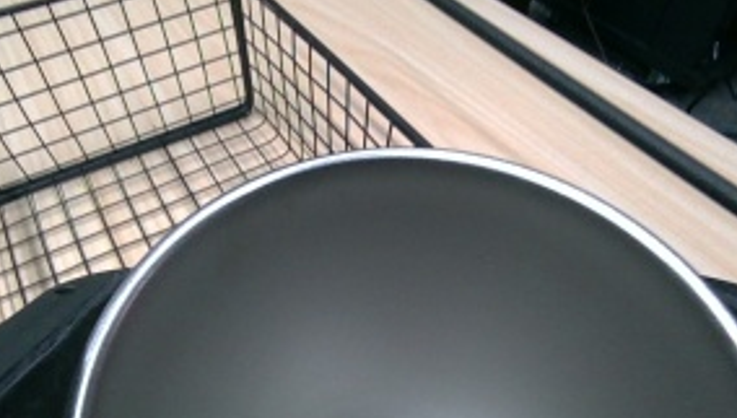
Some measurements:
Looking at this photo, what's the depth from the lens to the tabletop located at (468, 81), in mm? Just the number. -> 316
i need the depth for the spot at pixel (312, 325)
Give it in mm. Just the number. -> 90
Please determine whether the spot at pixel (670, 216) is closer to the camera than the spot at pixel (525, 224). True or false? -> False.
